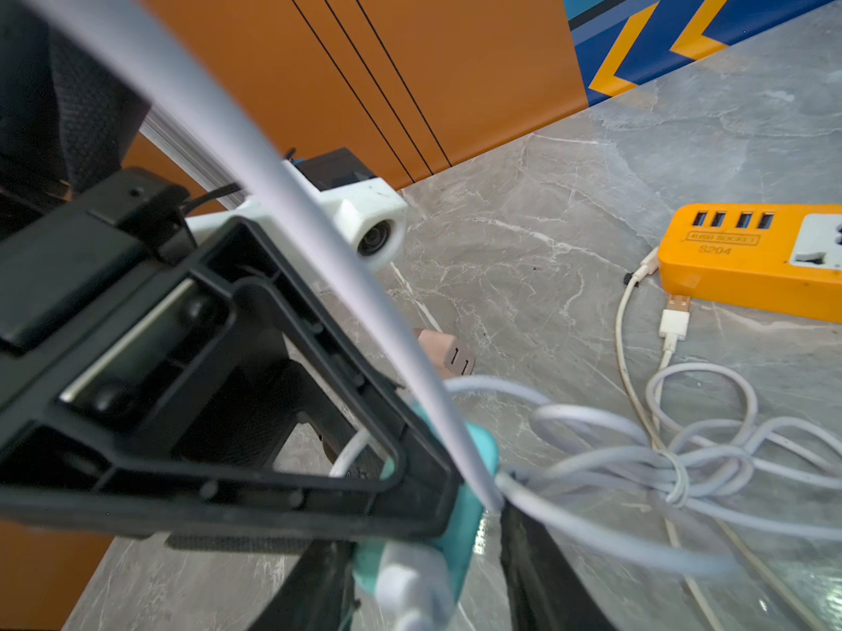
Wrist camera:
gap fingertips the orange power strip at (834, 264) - 22.4 centimeters.
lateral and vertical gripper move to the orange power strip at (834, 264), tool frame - Right: 19.6 centimeters, up: 2.8 centimeters.
